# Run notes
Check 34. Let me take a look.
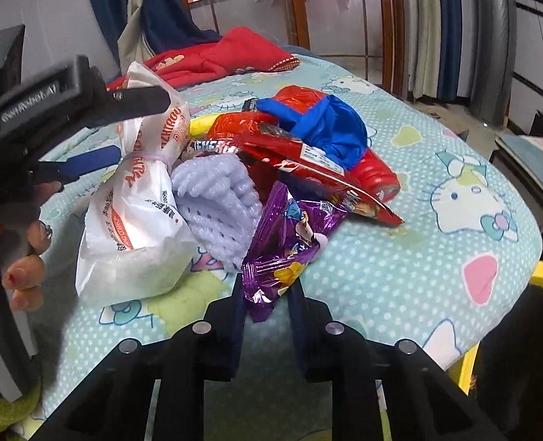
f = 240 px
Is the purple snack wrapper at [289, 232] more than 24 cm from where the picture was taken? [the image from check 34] No
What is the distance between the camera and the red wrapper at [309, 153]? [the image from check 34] 12.6 cm
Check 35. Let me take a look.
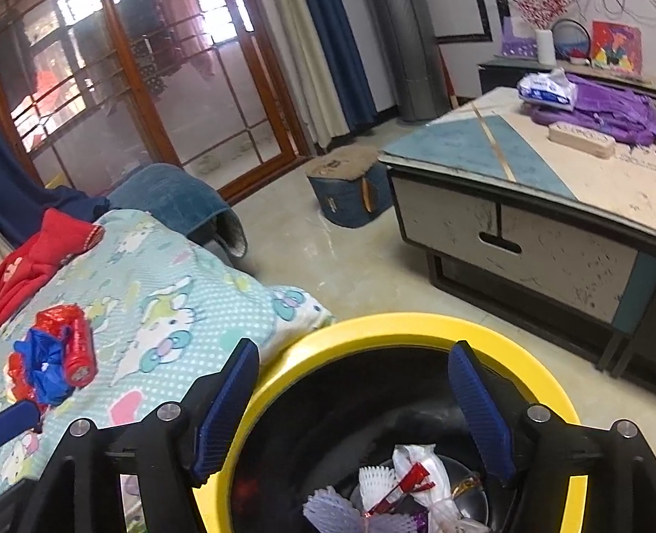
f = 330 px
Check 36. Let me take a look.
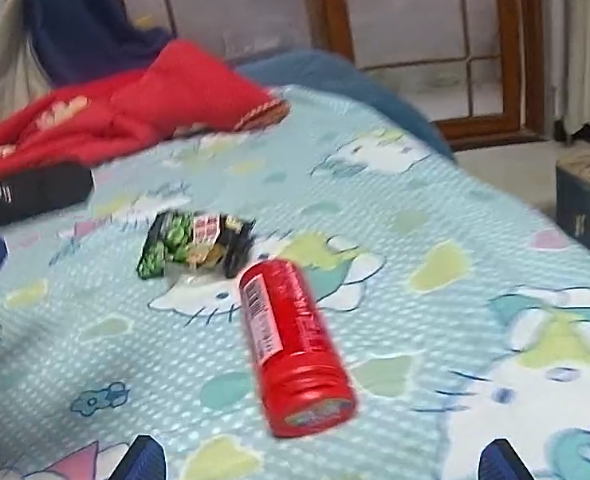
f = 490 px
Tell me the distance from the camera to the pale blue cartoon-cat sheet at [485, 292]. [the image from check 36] 22.1 cm
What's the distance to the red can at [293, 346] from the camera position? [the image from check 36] 18.5 cm
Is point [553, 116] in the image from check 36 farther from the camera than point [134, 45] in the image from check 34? Yes
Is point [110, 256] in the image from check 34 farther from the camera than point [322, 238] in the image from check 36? No
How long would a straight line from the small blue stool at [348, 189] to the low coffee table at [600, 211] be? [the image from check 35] 93.9 cm
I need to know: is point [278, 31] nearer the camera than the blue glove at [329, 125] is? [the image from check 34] No
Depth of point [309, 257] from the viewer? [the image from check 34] 11.9 cm
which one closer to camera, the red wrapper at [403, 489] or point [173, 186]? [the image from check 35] The red wrapper at [403, 489]
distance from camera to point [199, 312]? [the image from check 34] 12.0 cm
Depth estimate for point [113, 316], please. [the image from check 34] 12.1 cm
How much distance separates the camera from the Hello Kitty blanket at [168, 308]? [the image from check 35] 27.9 cm
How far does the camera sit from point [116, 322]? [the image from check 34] 11.8 cm
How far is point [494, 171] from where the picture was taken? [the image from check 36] 170.0 cm
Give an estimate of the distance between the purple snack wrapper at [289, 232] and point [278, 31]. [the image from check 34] 187.8 cm
